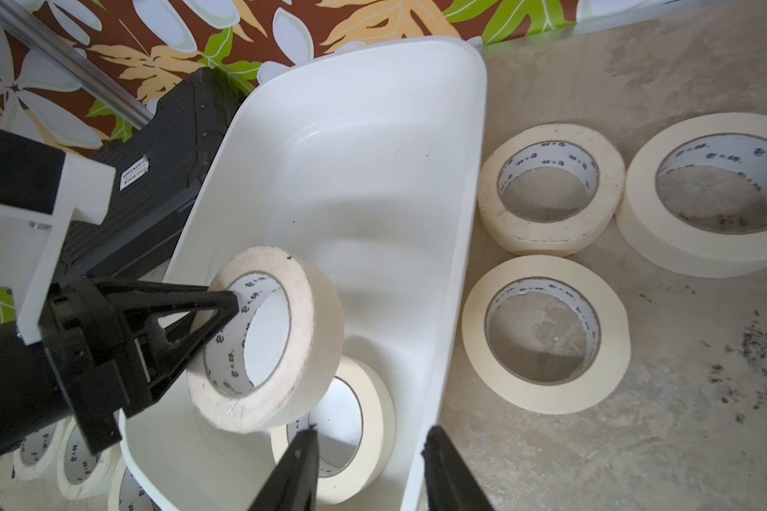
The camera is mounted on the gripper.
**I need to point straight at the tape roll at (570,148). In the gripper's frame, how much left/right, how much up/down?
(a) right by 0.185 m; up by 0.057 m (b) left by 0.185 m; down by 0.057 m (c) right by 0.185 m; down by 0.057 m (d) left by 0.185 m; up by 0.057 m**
a

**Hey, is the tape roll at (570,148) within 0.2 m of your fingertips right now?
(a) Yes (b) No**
b

